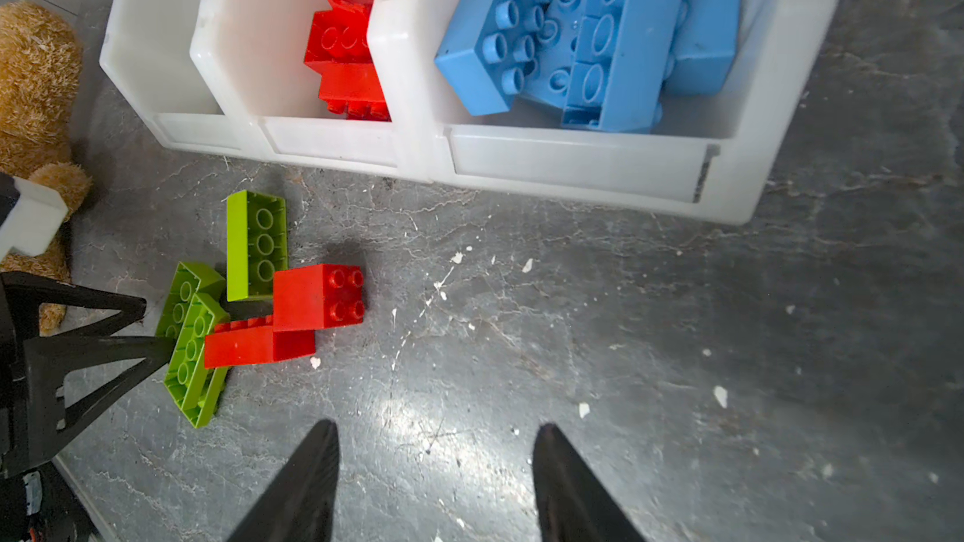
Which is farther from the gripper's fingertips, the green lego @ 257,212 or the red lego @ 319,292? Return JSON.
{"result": "green lego"}
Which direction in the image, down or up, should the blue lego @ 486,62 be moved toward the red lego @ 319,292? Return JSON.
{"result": "down"}
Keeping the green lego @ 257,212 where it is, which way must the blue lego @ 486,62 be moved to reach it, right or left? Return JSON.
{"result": "left"}
